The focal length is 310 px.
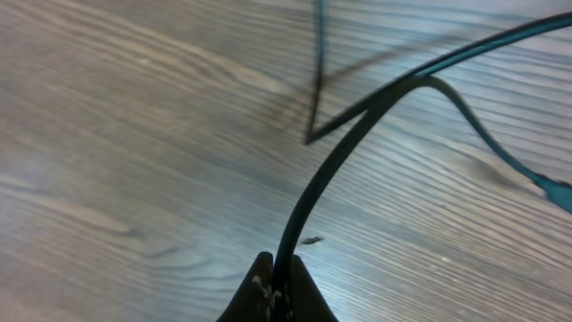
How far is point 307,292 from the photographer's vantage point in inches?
2.67

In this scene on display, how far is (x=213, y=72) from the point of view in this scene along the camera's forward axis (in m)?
0.227

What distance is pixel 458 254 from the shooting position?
0.236m

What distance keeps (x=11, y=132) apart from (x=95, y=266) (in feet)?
0.448

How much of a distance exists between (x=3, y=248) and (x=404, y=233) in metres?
0.362

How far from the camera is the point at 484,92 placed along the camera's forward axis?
0.682 feet

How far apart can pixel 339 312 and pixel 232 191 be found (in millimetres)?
136

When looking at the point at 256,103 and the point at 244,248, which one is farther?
the point at 244,248

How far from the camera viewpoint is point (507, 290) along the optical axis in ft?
0.781

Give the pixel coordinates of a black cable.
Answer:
(359, 129)

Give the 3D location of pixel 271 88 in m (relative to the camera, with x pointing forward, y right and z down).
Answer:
(0.224, -0.011, -0.052)

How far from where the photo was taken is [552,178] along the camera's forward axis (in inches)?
8.47

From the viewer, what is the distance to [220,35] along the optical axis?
220mm

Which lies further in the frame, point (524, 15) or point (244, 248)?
point (244, 248)

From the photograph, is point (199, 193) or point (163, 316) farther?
point (163, 316)

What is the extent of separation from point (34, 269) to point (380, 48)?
1.184ft

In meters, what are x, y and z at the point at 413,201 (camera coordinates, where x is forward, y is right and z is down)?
(0.231, 0.094, 0.030)

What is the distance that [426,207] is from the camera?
0.757 feet
